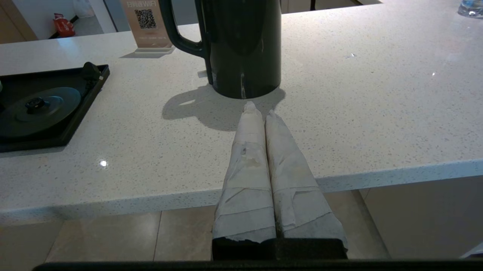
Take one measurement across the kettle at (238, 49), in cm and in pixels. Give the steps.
Real size ≈ 17.3 cm
Edges: (179, 49), (281, 49)
Size in the image = 281 - 179 = 102 px
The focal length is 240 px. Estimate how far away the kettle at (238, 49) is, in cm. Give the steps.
Distance from the camera = focal length * real size / size in the image = 240 * 17.3 / 102 = 40.7 cm
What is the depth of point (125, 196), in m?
0.314
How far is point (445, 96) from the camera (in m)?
0.408
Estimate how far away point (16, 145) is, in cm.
38.0
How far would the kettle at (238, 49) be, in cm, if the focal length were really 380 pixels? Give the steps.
Distance from the camera = focal length * real size / size in the image = 380 * 17.3 / 102 = 64.5 cm
